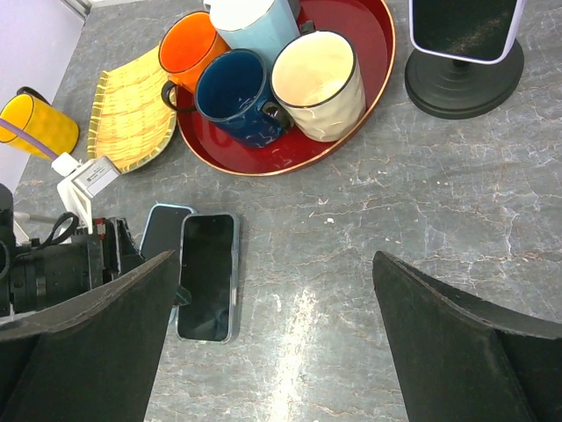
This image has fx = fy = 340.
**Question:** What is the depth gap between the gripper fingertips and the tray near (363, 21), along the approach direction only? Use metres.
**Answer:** 0.383 metres

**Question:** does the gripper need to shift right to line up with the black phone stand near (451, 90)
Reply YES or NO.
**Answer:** YES

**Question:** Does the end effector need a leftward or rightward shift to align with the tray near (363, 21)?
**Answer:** right

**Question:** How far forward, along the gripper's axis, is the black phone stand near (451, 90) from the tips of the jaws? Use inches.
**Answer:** 9.6 inches

